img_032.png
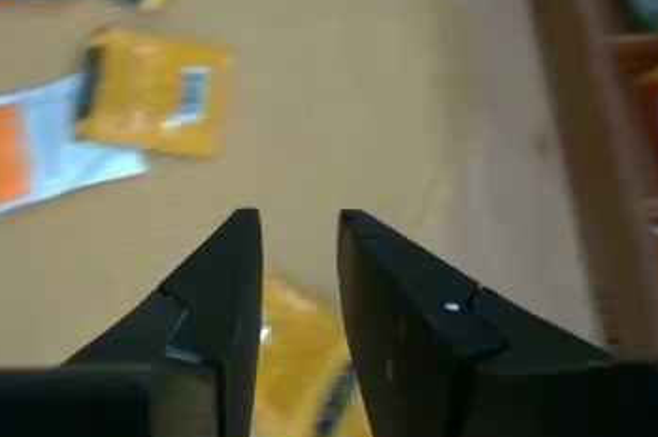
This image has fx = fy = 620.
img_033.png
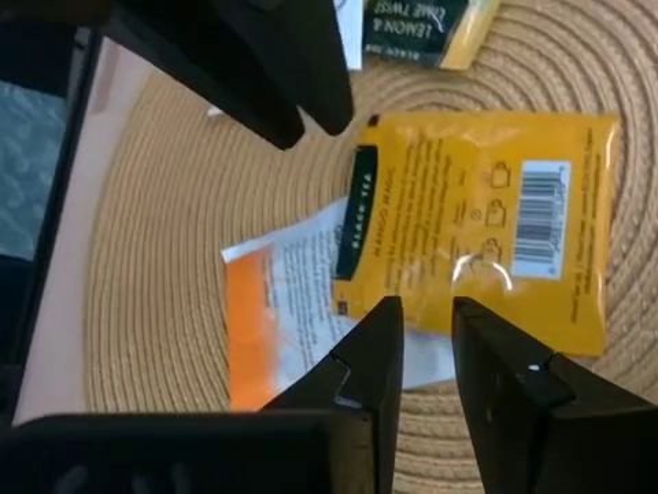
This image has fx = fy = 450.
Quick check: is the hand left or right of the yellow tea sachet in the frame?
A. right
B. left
B
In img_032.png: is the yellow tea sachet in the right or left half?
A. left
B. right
A
